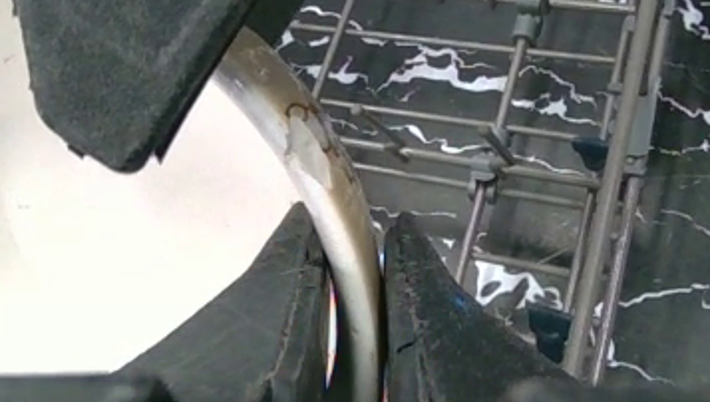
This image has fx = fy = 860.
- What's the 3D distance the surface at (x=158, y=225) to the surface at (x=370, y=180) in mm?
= 264
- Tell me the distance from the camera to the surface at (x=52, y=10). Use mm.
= 88
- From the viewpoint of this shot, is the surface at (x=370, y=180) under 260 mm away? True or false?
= False
